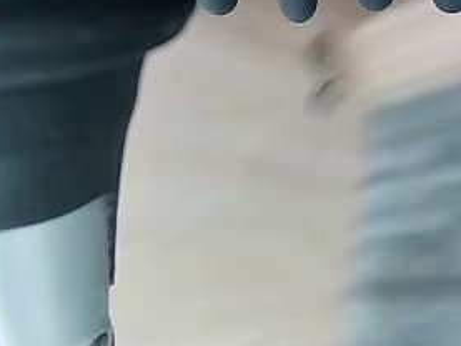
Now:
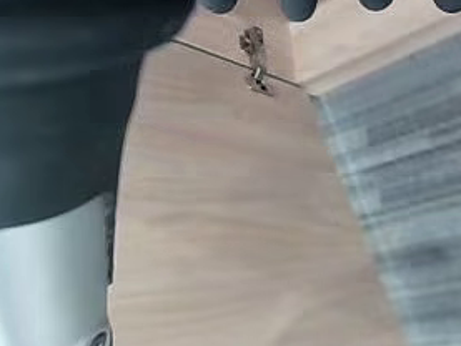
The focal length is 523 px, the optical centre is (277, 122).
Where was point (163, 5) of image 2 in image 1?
on the gripper
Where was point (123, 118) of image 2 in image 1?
on the gripper
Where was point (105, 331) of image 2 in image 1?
on the gripper
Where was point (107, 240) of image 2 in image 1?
on the gripper
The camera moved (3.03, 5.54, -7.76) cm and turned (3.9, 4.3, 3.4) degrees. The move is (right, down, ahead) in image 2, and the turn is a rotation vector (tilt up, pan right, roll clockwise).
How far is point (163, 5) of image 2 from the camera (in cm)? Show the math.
In image 1: it moves with the camera, so can't triangulate
Estimated depth ~ 6.0 cm
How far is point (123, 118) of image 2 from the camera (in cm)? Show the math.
In image 1: it moves with the camera, so can't triangulate
Estimated depth ~ 6.5 cm
